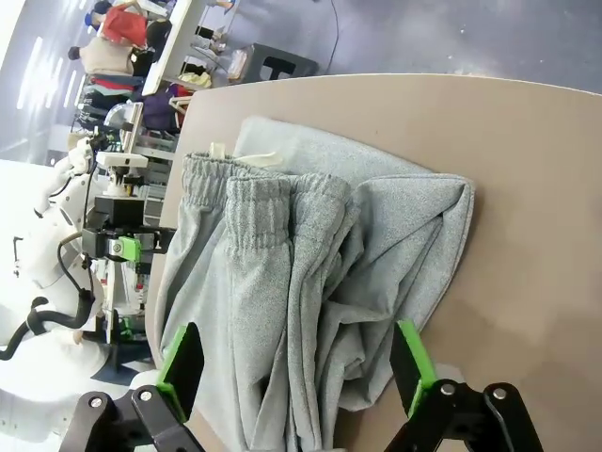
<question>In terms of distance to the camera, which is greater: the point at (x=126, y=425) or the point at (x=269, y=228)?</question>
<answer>Farther: the point at (x=269, y=228)</answer>
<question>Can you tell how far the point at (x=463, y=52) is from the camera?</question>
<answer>It's roughly 41.4 inches from the lens.</answer>
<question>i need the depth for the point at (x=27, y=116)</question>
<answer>Estimated at 152.8 inches.</answer>
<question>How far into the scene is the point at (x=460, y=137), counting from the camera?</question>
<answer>Estimated at 6.6 inches.</answer>
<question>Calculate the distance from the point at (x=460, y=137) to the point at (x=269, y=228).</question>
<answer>Just about 4.6 inches.</answer>
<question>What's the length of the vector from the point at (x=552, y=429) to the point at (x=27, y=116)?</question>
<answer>approx 241.5 inches</answer>
